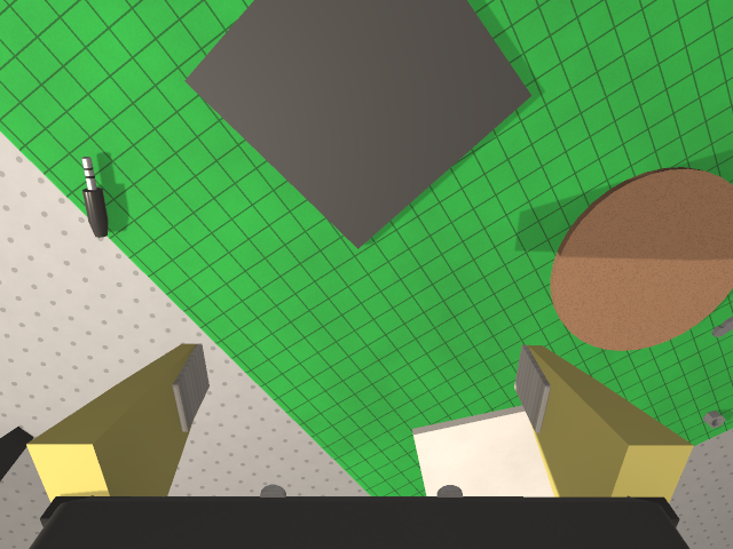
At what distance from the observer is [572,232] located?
0.22 metres

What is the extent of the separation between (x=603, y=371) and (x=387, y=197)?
0.17 m

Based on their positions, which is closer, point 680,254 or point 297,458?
point 680,254

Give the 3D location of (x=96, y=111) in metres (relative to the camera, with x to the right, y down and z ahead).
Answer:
(-0.110, -0.067, 0.183)

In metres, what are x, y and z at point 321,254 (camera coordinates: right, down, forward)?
(-0.022, -0.010, 0.218)

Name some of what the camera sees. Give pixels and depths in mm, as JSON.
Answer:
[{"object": "plug", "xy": [94, 201], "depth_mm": 191}, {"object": "nut", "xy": [714, 419], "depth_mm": 284}, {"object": "coaster", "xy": [646, 260], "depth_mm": 230}, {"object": "tile", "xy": [483, 455], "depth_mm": 282}]

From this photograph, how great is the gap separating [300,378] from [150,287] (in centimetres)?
107.0

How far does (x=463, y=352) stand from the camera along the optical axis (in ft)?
0.83

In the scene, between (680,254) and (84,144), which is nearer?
(84,144)

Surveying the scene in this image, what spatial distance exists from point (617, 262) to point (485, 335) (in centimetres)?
7.7

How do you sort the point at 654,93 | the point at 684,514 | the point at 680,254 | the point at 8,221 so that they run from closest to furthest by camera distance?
the point at 654,93, the point at 680,254, the point at 8,221, the point at 684,514

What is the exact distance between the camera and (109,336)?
1232 mm

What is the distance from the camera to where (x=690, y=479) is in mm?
1706

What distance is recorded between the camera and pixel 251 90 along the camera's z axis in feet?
0.59

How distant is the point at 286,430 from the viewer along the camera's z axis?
1.44 metres

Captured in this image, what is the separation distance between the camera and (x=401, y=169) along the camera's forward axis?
0.652 ft

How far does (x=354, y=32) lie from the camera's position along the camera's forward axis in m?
0.17

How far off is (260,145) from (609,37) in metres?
0.15
